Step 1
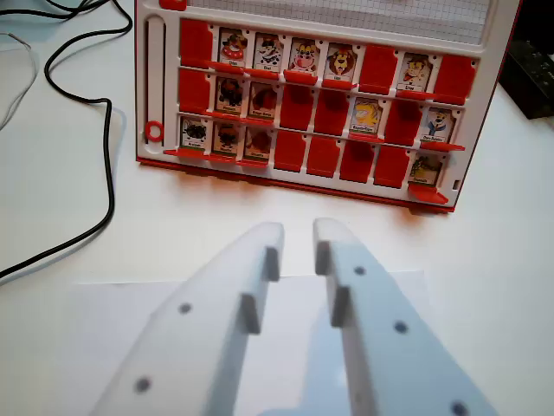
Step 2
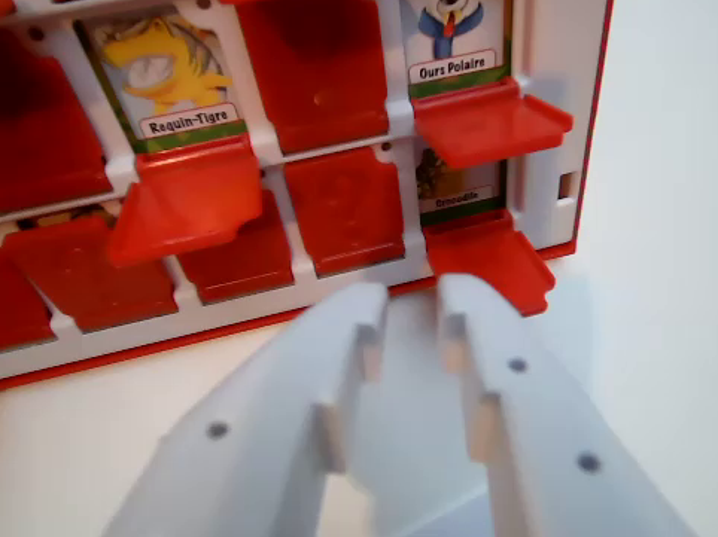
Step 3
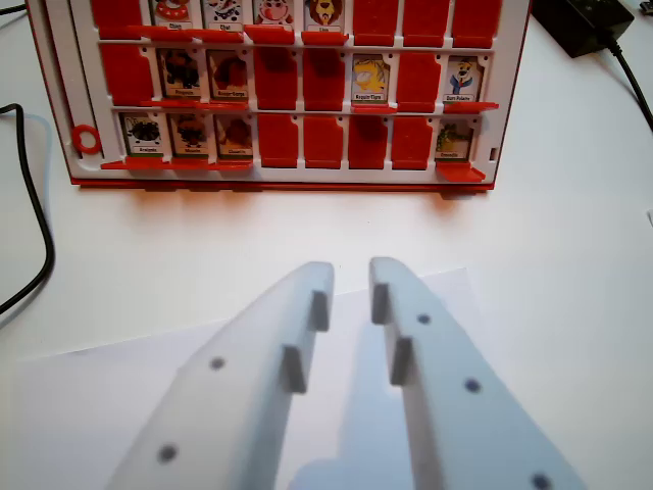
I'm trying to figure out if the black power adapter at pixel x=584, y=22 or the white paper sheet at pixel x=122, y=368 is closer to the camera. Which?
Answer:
white paper sheet
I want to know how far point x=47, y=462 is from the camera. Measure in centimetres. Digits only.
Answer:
18.9
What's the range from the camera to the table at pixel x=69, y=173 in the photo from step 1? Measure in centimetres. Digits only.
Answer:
29.3
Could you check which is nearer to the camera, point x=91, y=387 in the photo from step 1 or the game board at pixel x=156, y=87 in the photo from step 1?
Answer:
point x=91, y=387 in the photo from step 1
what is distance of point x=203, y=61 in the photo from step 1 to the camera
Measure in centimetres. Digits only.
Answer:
26.1
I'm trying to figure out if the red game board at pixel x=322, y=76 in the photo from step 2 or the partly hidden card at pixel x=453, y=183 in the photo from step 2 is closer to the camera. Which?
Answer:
red game board
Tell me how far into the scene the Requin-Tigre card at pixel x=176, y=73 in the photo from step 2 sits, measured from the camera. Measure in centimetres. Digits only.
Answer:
11.0
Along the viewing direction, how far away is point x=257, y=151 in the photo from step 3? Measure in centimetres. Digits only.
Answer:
24.9
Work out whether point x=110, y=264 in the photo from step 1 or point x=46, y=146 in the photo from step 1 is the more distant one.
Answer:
point x=46, y=146 in the photo from step 1
